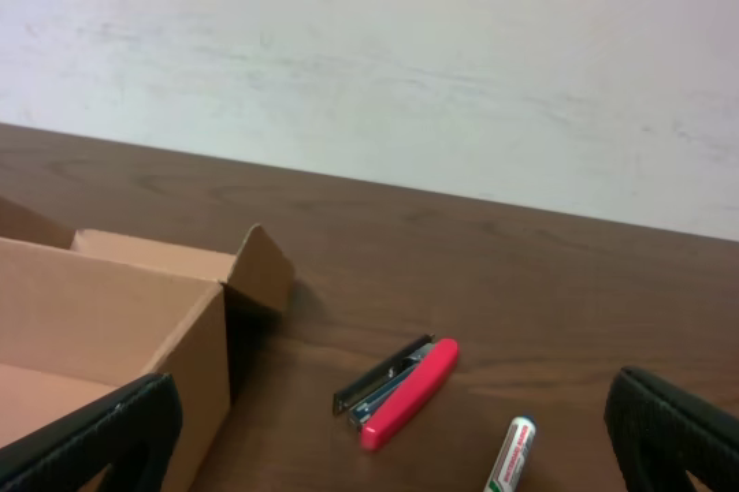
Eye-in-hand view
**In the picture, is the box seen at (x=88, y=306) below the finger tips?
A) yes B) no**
B) no

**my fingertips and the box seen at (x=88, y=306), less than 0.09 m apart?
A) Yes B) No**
B) No

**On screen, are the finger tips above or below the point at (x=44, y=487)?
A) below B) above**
B) above

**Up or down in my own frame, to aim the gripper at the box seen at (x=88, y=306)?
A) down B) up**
A) down

